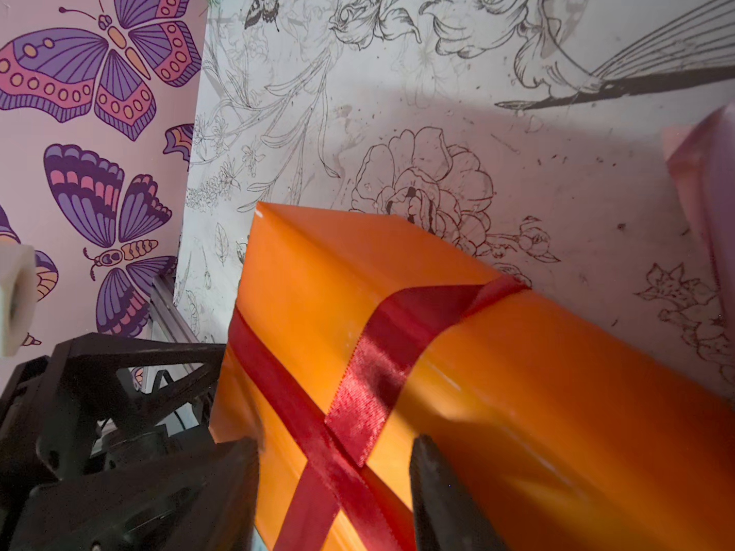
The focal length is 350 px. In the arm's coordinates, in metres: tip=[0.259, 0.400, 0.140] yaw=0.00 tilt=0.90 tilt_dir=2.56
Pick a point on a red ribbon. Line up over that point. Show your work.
Red ribbon: at (335, 436)
Spot straight below the gripper: (378, 433)
Offset right in the image ~ -0.018 m
Offset up in the image ~ -0.008 m
Image right, in the arm's axes = (cos(yaw), sin(yaw)) = (cos(0.00), sin(0.00)) = (1.000, 0.000)
Image up, in the arm's axes = (-sin(yaw), cos(yaw)) = (0.000, 1.000)
Move = offset right * image right + offset up * image up = -0.018 * (1.000, 0.000) + (-0.008) * (0.000, 1.000) = (-0.018, -0.008) m
New position = tip + move = (0.259, 0.400) + (-0.018, -0.008) = (0.241, 0.392) m
Distance to move = sqrt((-0.018)**2 + (-0.008)**2) = 0.01970 m
Already lined up (within 0.02 m)? 0.01970 < 0.02, so yes
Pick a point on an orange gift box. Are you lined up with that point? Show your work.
Orange gift box: at (606, 466)
Spot straight below the gripper: (378, 433)
Offset right in the image ~ 0.056 m
Offset up in the image ~ 0.011 m, after correcting for the viewing angle (in raw pixels, the point is below the landing spot)
Image right, in the arm's axes = (cos(yaw), sin(yaw)) = (cos(0.00), sin(0.00)) = (1.000, 0.000)
Image up, in the arm's axes = (-sin(yaw), cos(yaw)) = (0.000, 1.000)
Move = offset right * image right + offset up * image up = 0.056 * (1.000, 0.000) + 0.011 * (0.000, 1.000) = (0.056, 0.011) m
New position = tip + move = (0.259, 0.400) + (0.056, 0.011) = (0.315, 0.411) m
Distance to move = sqrt(0.056**2 + 0.011**2) = 0.057 m
Lined up (within 0.02 m)? 0.057 >= 0.02, so no
